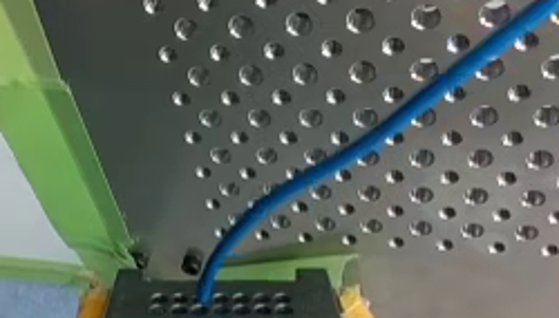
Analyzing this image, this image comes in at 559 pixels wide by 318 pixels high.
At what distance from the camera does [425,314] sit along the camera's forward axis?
0.344 meters

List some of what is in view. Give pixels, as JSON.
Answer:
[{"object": "blue cable", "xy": [412, 99]}]

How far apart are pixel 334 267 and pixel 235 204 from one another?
0.189ft

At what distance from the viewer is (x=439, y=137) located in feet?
0.862

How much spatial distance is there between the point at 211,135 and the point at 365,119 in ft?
0.209

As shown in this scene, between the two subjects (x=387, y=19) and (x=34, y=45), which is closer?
(x=387, y=19)

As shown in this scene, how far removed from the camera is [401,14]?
230 mm

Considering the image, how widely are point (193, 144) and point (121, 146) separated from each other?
0.113 ft

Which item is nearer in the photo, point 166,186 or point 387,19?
point 387,19

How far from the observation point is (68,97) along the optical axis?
0.281 metres

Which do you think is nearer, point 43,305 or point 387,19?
point 387,19

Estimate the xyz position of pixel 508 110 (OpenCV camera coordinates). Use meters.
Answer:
(0.080, -0.016, 0.249)

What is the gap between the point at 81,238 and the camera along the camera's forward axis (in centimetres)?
35.2

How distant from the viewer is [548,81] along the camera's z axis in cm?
23.8

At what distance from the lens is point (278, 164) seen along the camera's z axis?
0.287 metres

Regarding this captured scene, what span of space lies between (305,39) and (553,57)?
80mm

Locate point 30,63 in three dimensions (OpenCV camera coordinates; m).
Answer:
(-0.102, -0.039, 0.272)

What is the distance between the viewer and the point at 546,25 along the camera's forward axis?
225 mm
